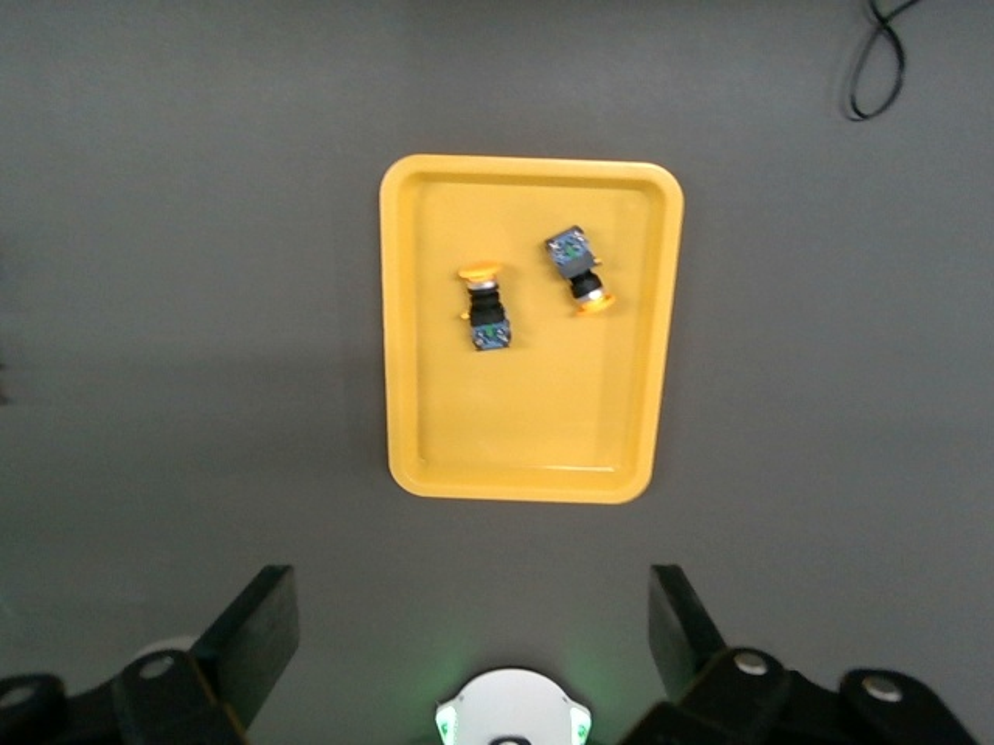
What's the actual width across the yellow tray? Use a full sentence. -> Side to side, the width of the yellow tray is about 267mm.
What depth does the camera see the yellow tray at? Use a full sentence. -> Seen from the camera, the yellow tray lies at a depth of 625mm.
